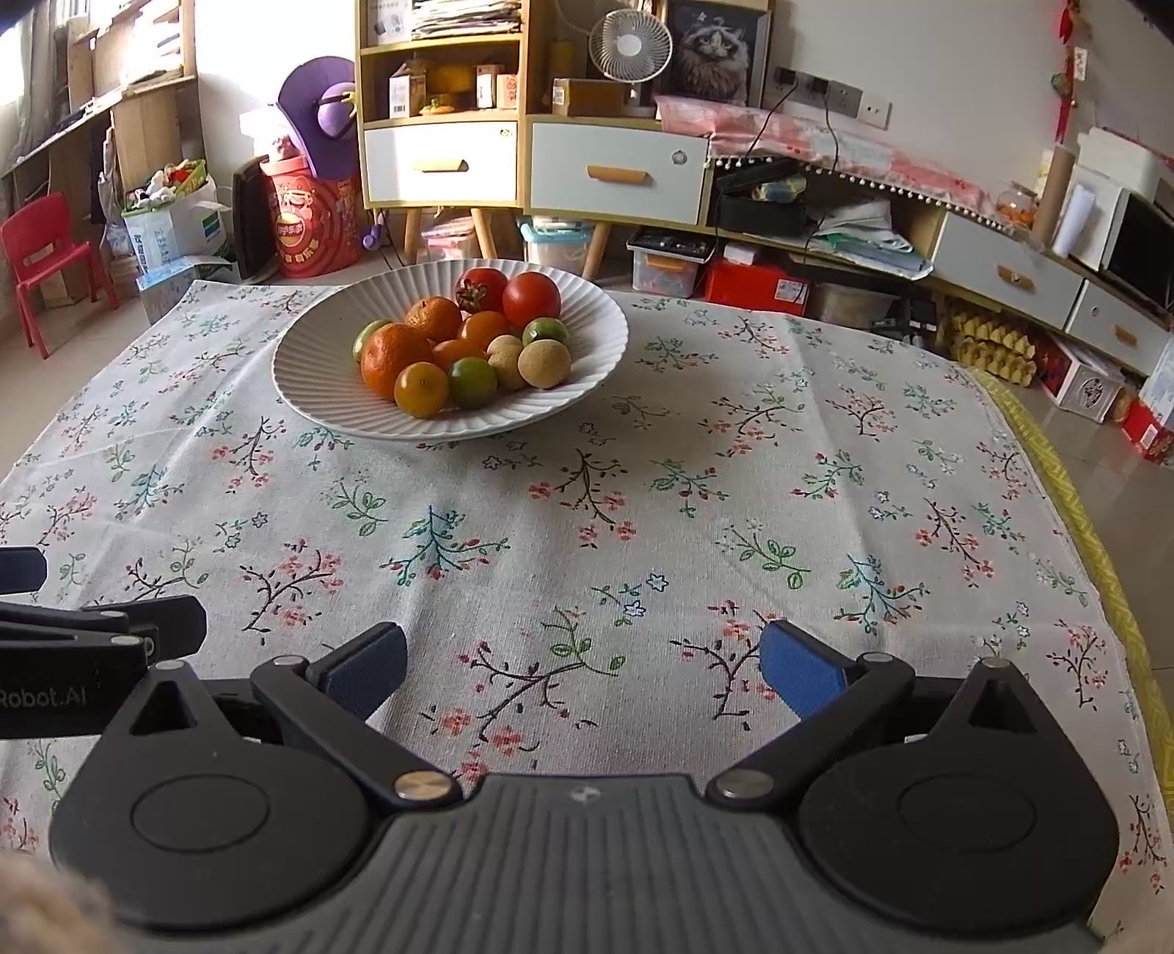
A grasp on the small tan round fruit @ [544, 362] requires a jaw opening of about 3 cm.
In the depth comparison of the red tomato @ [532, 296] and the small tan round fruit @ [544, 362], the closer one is the small tan round fruit.
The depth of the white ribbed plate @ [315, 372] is 28 cm.
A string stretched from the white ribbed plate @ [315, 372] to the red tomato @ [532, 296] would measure 13 cm.
